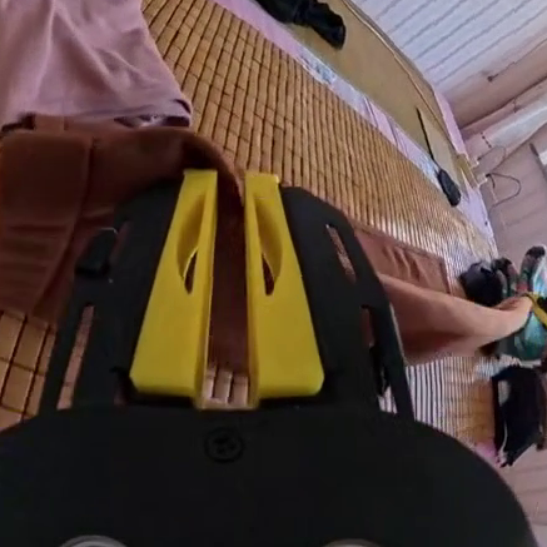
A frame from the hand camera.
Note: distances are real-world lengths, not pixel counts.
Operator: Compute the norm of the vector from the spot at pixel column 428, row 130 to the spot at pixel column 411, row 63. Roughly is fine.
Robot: 29 inches
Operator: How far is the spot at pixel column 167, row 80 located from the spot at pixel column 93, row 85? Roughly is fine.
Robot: 5 inches
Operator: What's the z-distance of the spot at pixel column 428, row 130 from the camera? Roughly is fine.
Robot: 62 inches
